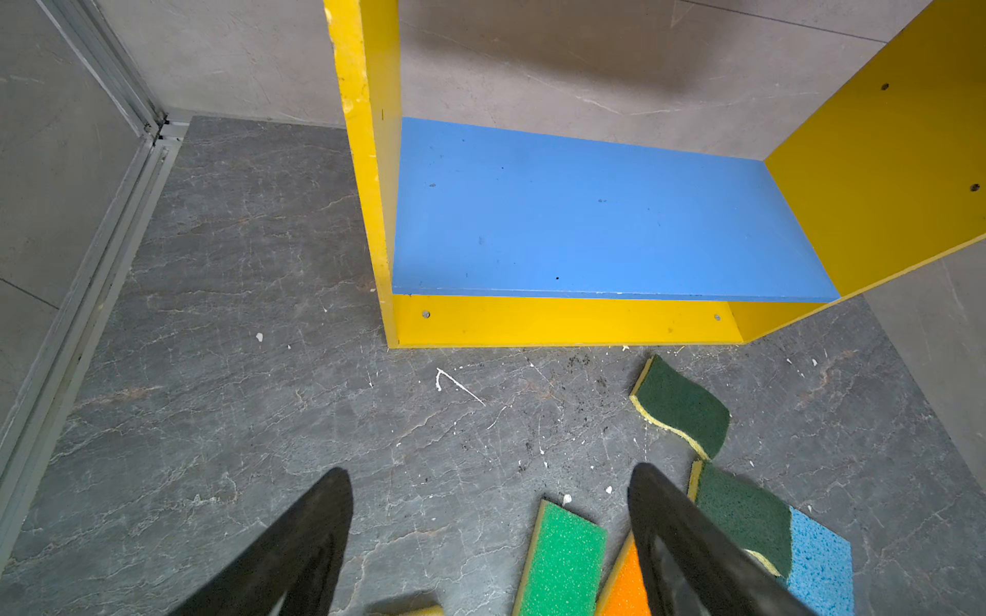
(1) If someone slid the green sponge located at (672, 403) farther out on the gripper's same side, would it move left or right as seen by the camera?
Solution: Right.
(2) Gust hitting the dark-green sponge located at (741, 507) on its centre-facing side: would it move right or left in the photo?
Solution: Right.
